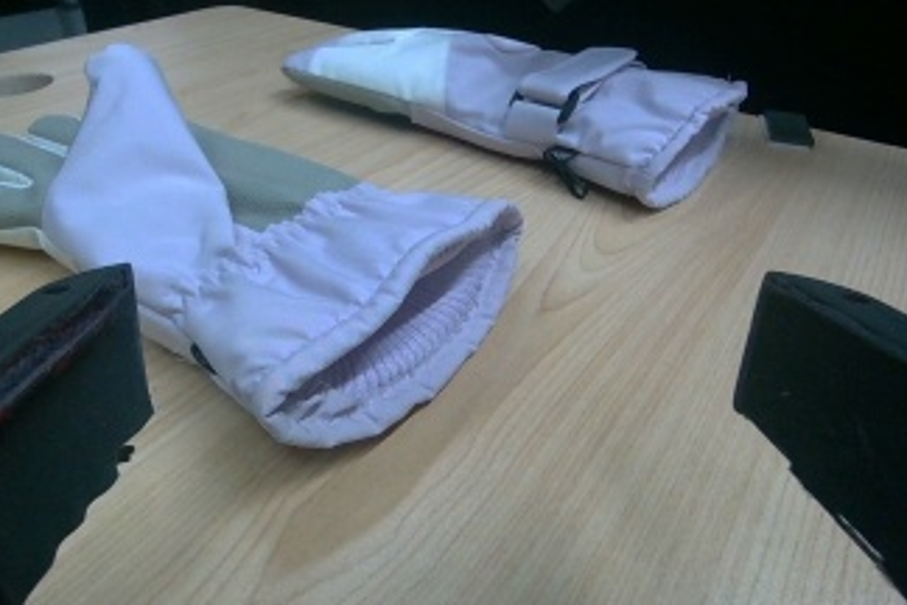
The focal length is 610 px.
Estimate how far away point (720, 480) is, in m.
0.151
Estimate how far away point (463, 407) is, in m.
0.172
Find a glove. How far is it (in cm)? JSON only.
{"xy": [625, 124], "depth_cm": 26.0}
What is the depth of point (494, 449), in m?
0.159
